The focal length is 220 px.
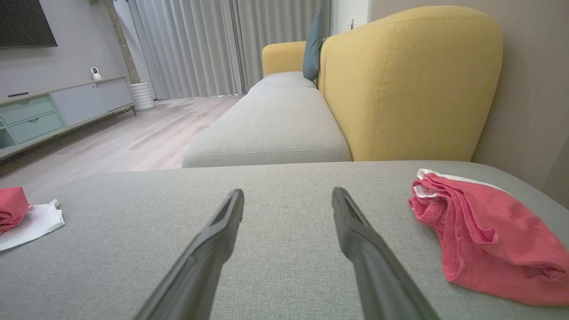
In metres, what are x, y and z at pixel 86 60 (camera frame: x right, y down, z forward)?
(-2.378, -1.417, 2.511)

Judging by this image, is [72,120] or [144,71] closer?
[72,120]

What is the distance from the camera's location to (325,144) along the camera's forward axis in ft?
2.257

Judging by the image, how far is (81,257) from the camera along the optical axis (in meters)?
0.298

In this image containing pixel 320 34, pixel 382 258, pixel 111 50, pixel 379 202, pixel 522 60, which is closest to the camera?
pixel 382 258

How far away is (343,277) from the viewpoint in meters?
0.244

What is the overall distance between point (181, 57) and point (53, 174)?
9.210 ft

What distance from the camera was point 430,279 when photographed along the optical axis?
233mm

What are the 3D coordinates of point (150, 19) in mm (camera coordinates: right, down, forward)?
(-2051, -2432, 3240)

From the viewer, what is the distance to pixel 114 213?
0.380m

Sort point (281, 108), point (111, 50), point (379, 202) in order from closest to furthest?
point (379, 202)
point (281, 108)
point (111, 50)

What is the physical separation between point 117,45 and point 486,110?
4.094 m

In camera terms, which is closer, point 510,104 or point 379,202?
point 379,202

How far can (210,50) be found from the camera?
3424mm

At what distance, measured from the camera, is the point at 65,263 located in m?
0.291

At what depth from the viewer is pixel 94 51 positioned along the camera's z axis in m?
2.607

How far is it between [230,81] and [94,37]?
1.810m

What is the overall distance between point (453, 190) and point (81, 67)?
3.635 meters

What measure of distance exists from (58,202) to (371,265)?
59.6cm

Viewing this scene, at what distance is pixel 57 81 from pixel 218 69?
6.734ft

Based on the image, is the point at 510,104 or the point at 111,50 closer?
the point at 510,104

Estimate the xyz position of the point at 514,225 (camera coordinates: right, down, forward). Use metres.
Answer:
(0.242, 0.050, 0.219)

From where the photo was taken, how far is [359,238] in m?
0.080
